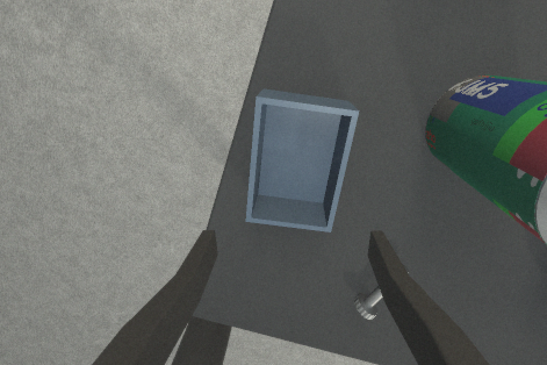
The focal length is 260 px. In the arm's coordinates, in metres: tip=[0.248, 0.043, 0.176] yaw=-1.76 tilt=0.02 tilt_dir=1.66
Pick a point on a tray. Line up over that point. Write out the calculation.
Tray: pixel (299, 159)
Going straight down, the gripper lands at: (295, 170)
Error right in the picture ≈ 0.003 m
Error up in the picture ≈ 0.011 m
Picture right, in the arm's axes = (cos(yaw), sin(yaw)) = (cos(-1.76), sin(-1.76)) = (-0.188, -0.982)
Picture up, in the arm's axes = (-sin(yaw), cos(yaw)) = (0.982, -0.188)
Move = error right × picture right + error up × picture up = 0.003 × (-0.188, -0.982) + 0.011 × (0.982, -0.188) = (0.010, -0.005) m
New position = tip + move = (0.248, 0.043) + (0.010, -0.005) = (0.258, 0.038) m
Distance to move = √(0.010² + (-0.005)²) = 0.011 m
Lined up before the move (within 0.02 m)? 0.011 < 0.02, so yes
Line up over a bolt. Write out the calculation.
Bolt: pixel (369, 302)
Going straight down, the gripper lands at: (295, 170)
Error right in the picture ≈ 0.076 m
Error up in the picture ≈ -0.135 m
Picture right, in the arm's axes = (cos(yaw), sin(yaw)) = (cos(-1.76), sin(-1.76)) = (-0.188, -0.982)
Picture up, in the arm's axes = (-sin(yaw), cos(yaw)) = (0.982, -0.188)
Move = error right × picture right + error up × picture up = 0.076 × (-0.188, -0.982) + (-0.135) × (0.982, -0.188) = (-0.147, -0.049) m
New position = tip + move = (0.248, 0.043) + (-0.147, -0.049) = (0.101, -0.006) m
Distance to move = √((-0.147)² + (-0.049)²) = 0.155 m
Lined up before the move (within 0.02 m)? 0.155 ≥ 0.02, so no
